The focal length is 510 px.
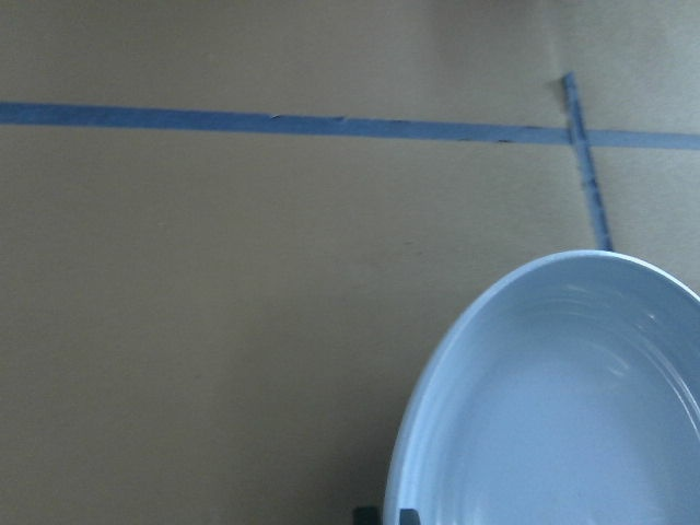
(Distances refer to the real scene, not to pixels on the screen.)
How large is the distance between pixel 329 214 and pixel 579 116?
0.519 feet

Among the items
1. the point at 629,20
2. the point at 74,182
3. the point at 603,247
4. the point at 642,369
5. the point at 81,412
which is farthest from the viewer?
the point at 629,20

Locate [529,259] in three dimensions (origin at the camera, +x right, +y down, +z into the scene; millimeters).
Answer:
(86, -3, 245)

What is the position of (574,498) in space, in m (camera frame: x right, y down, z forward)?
(0.090, 0.094, 0.204)

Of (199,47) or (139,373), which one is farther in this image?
(199,47)

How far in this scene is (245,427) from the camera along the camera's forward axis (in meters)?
0.191

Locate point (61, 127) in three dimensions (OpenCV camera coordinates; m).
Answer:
(-0.117, -0.056, 0.205)

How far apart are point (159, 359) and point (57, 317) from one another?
0.039 m

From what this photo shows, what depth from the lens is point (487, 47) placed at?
0.275 meters

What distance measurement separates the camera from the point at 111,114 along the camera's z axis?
212mm

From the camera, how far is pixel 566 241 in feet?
0.831

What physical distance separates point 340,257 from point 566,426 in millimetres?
116

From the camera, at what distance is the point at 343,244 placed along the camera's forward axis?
22.1cm

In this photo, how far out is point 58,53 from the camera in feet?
0.702

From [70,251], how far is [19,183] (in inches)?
1.33

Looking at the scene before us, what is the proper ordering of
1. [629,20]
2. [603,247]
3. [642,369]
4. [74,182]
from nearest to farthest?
[74,182] < [642,369] < [603,247] < [629,20]

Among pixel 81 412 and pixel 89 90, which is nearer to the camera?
pixel 81 412

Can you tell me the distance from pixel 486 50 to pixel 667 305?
0.158m

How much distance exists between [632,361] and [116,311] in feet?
0.705

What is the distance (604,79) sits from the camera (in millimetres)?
294

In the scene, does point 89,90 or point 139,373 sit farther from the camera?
point 89,90

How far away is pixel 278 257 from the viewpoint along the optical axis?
213 millimetres

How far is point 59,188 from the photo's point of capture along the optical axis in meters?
0.198
